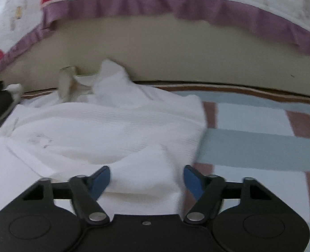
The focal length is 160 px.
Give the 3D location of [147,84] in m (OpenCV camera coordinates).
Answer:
(-0.015, -0.090, 0.356)

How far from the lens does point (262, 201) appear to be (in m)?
0.062

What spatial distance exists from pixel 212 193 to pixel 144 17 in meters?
0.300

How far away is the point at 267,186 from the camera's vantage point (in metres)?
0.148

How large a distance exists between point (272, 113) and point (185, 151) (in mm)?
171

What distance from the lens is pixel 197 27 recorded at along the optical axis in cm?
24.9

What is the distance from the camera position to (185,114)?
25.1 cm

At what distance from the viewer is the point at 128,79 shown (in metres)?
0.340

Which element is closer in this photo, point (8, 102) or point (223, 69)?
point (223, 69)

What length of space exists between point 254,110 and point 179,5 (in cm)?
21.1

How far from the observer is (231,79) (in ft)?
0.960

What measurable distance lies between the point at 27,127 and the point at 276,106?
495mm

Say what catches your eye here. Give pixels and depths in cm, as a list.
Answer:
- purple-trimmed printed quilt (148, 3): 23.6 cm

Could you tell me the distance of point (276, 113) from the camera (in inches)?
8.89

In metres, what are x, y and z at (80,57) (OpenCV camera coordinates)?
(-0.180, -0.171, 0.360)

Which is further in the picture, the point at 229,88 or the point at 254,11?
the point at 229,88

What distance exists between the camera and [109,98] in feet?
1.101

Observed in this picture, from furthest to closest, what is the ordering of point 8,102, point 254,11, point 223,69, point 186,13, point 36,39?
1. point 8,102
2. point 36,39
3. point 223,69
4. point 186,13
5. point 254,11
